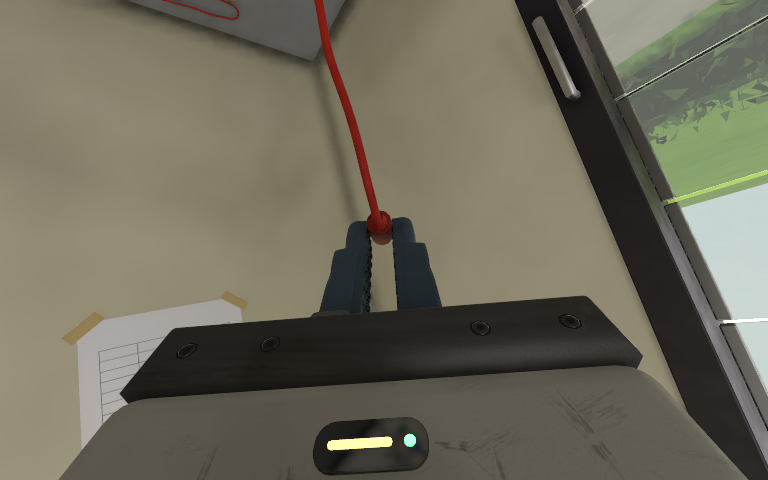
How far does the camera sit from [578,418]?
49 millimetres

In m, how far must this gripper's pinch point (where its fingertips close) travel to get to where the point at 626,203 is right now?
0.32

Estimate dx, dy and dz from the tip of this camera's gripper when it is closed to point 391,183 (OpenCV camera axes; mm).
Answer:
(18, -119, 468)

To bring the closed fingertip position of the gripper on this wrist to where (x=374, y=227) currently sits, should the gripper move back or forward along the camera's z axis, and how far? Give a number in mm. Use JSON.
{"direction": "back", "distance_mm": 20}

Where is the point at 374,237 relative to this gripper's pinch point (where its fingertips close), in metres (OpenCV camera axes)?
(-0.004, 0.001, -0.010)

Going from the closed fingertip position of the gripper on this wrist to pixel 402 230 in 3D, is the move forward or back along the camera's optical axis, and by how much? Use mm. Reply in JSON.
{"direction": "back", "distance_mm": 21}

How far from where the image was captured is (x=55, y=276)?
416 mm

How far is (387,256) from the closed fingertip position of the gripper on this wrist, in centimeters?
50.0

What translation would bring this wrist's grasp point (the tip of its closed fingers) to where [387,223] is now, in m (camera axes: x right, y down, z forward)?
(0.003, -0.005, -0.018)

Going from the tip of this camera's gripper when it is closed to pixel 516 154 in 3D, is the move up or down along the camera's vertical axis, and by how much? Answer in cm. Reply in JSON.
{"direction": "up", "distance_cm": 11.9}

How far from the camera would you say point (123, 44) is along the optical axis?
562mm

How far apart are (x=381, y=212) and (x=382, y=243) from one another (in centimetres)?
2.6

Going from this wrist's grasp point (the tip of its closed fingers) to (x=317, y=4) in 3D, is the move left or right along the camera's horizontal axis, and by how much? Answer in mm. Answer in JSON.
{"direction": "left", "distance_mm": 26}

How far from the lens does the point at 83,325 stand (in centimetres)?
41.7

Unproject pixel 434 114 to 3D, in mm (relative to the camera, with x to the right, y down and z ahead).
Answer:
(91, -225, 527)

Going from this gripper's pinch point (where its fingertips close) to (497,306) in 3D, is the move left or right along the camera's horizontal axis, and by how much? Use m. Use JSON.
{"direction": "right", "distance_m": 0.030}

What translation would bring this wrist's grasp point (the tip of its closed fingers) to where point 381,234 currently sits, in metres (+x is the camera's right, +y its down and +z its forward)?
(0.000, 0.000, -0.019)

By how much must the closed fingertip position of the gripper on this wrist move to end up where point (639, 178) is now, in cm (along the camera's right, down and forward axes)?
(28.3, -6.5, 16.0)
